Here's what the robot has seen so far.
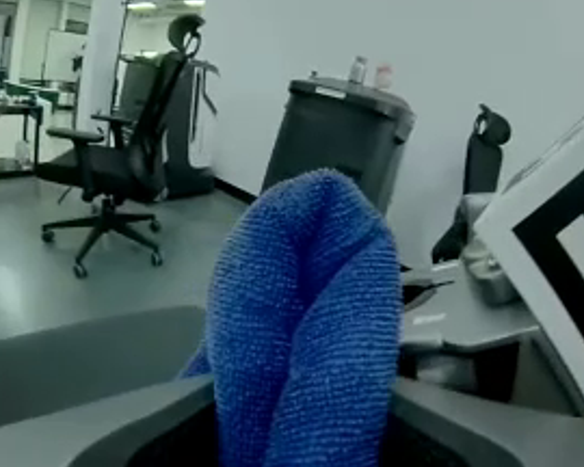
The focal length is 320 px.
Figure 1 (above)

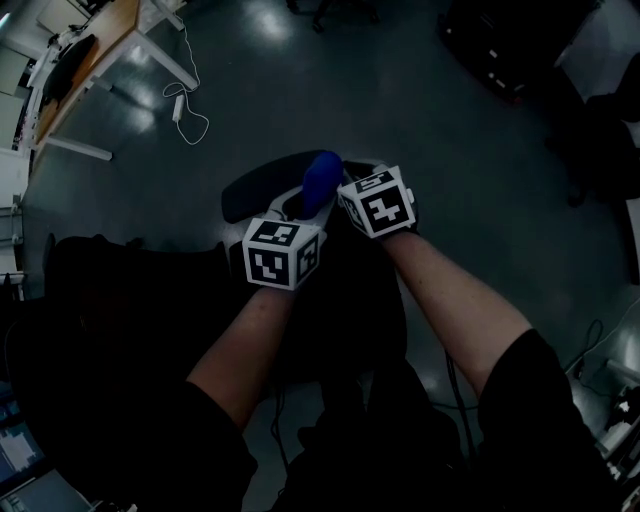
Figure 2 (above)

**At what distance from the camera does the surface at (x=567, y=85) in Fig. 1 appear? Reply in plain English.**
From the lens, the surface at (x=567, y=85) in Fig. 1 is about 1.36 m away.

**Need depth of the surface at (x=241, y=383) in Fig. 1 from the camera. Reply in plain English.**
The surface at (x=241, y=383) in Fig. 1 is at a depth of 0.07 m.

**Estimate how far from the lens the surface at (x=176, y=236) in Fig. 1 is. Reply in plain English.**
The depth of the surface at (x=176, y=236) in Fig. 1 is 1.92 m.

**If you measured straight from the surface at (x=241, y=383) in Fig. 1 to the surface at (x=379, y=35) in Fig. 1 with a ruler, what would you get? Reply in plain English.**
From the surface at (x=241, y=383) in Fig. 1 to the surface at (x=379, y=35) in Fig. 1 it is 2.28 m.

